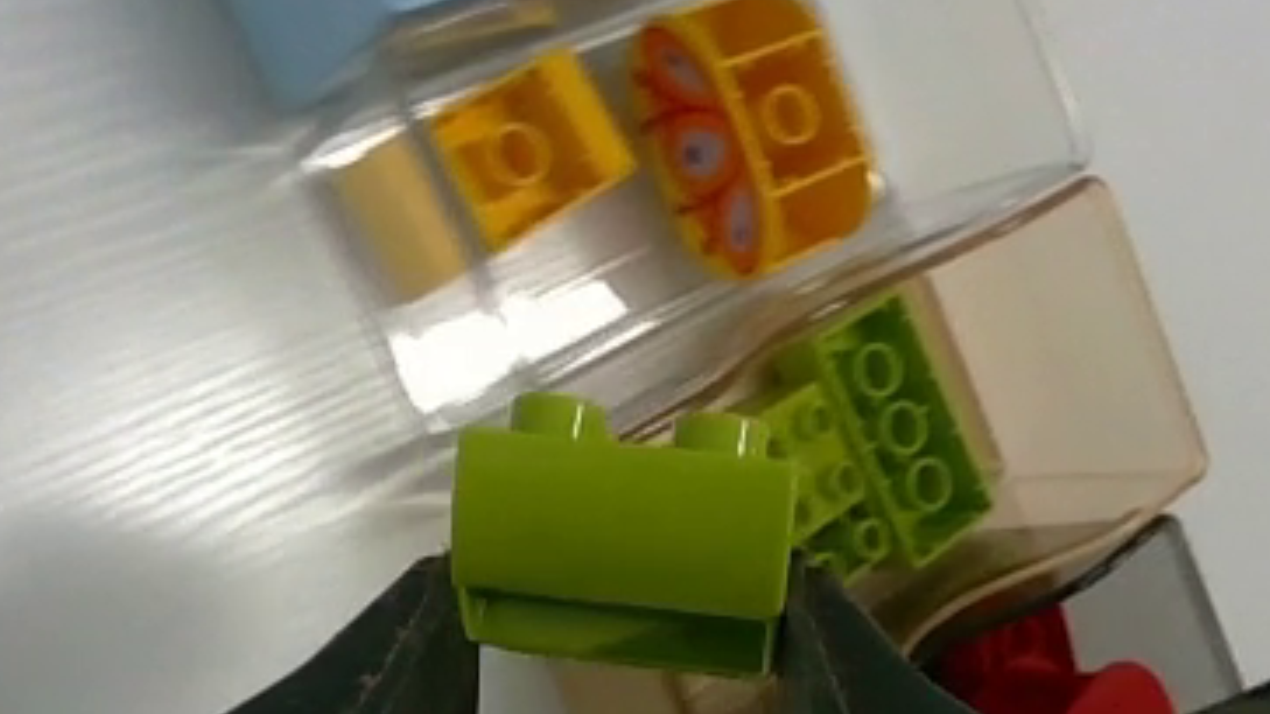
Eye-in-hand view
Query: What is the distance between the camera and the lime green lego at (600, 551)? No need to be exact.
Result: approx. 13 centimeters
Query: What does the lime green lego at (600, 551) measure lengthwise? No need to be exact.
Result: approx. 3 centimeters
